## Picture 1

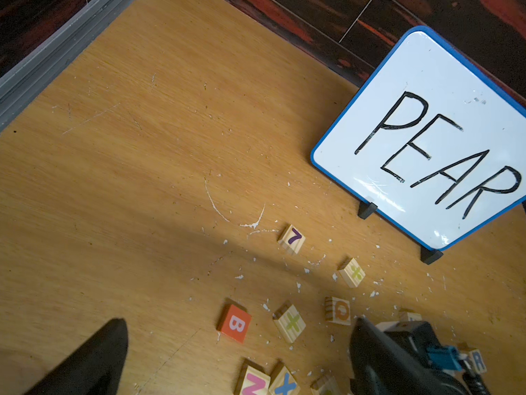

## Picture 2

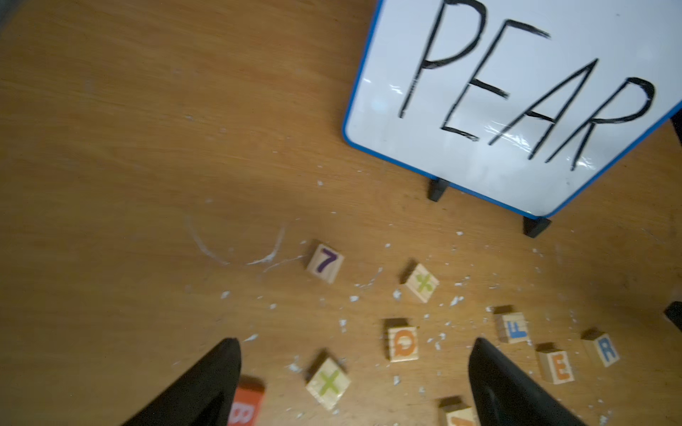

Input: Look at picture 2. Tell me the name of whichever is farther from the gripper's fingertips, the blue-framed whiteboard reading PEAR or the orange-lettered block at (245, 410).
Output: the blue-framed whiteboard reading PEAR
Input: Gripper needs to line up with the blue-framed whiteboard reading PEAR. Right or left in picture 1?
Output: right
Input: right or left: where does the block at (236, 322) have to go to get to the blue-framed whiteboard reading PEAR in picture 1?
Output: right
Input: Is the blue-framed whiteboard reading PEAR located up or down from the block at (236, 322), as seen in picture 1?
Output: up
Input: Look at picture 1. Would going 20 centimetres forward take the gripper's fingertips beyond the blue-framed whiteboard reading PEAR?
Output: no
